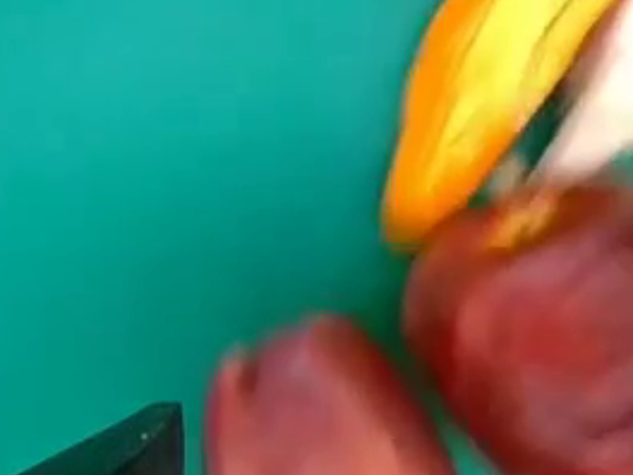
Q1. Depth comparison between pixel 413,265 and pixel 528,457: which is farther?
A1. Pixel 413,265.

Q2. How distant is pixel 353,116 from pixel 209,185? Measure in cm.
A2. 4.9 cm.

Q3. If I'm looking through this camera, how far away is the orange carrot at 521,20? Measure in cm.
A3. 22.3 cm.

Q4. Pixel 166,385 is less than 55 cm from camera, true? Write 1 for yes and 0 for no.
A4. 1

